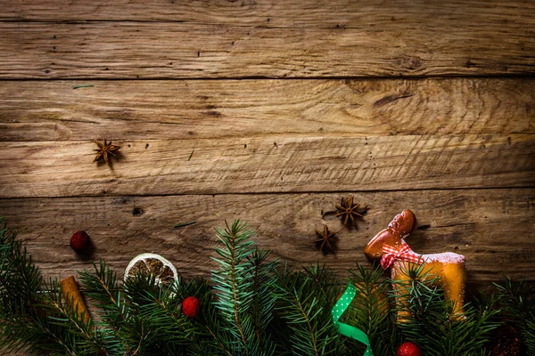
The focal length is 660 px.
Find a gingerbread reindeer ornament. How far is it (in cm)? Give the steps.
Location: (405, 255)
Endpoints: (378, 233), (464, 292)
Size in the image = √((464 - 378)² + (292 - 233)²) = 104 px
Actual size ≈ 9.5 cm
Depth = focal length × actual size / size in the image = 660 × 9.5 / 104 = 60.3 cm
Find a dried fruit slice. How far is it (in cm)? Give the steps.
Location: (152, 268)
Endpoints: (128, 263), (177, 273)
Size in the image = √((177 - 128)² + (273 - 263)²) = 50 px
Actual size ≈ 4.7 cm
Depth = focal length × actual size / size in the image = 660 × 4.7 / 50 = 62.0 cm
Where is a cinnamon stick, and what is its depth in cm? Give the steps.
Location: (74, 296)
Endpoints: (65, 279), (87, 320)
Size in the image = √((87 - 65)² + (320 - 279)²) = 47 px
Actual size ≈ 4.4 cm
Depth = focal length × actual size / size in the image = 660 × 4.4 / 47 = 61.8 cm
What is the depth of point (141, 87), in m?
0.653
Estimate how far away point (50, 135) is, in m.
0.650
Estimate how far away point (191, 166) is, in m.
0.646
